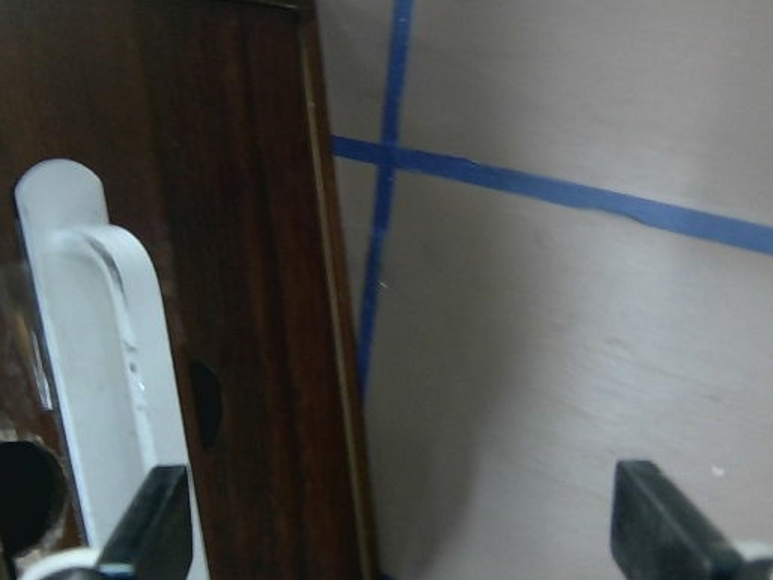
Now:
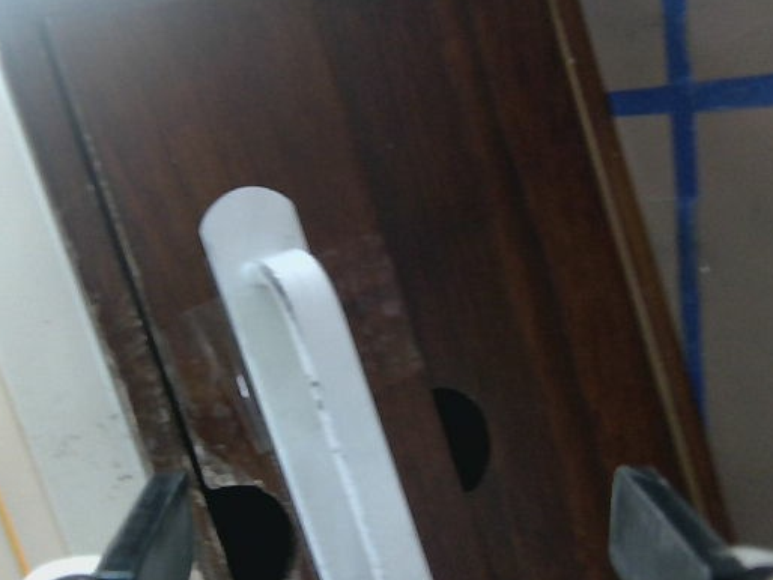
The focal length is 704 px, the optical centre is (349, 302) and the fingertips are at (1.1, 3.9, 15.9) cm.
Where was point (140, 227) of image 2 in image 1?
out of view
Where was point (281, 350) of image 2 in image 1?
[81, 317]
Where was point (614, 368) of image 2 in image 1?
[312, 354]
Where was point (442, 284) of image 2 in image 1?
[204, 272]
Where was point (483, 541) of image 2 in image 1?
[209, 491]
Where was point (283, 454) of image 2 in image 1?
[67, 412]
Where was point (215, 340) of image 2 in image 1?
[16, 300]
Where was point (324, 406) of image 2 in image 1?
[136, 369]
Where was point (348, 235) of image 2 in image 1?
[141, 219]
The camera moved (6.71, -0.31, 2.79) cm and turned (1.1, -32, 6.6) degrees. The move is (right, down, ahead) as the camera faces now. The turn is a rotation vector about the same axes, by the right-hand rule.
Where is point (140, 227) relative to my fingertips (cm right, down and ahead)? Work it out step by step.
Same point in image 1: out of view, so can't triangulate
Depth: about 20.0 cm
Right of the camera = (x - centre x) * depth / focal length = (140 - 349) * 20.0 / 704 = -5.9 cm
Down from the camera = (y - centre y) * depth / focal length = (227 - 302) * 20.0 / 704 = -2.1 cm
From the fingertips = (right, down, depth) - fingertips = (-5.9, -2.1, 20.0) - (1.1, 3.9, 15.9) = (-7.0, -6.0, 4.1) cm
Between the fingers? no
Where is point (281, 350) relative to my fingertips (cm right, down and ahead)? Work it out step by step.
Same point in image 1: (81, 317)
Lens distortion: small
Without the rotation = (81, 317) rotated by (-1.1, 32, -6.6) degrees = (491, 337)
Parallax in x = 491 - 281 = 210 px
Pixels from centre = 491 - 349 = 142 px
Depth = (focal length * move right - pixels from centre * move ahead) / parallax = (704 * 6.71 - 142 * 2.79) / 210 = (4723.84 - 396.18) / 210 = 4327.66 / 210 = 20.6 cm
Right of the camera = (x - centre x) * depth / focal length = (281 - 349) * 20.6 / 704 = -2.0 cm
Down from the camera = (y - centre y) * depth / focal length = (350 - 302) * 20.6 / 704 = 1.4 cm
From the fingertips = (right, down, depth) - fingertips = (-2.0, 1.4, 20.6) - (1.1, 3.9, 15.9) = (-3.1, -2.5, 4.7) cm
Between the fingers? no
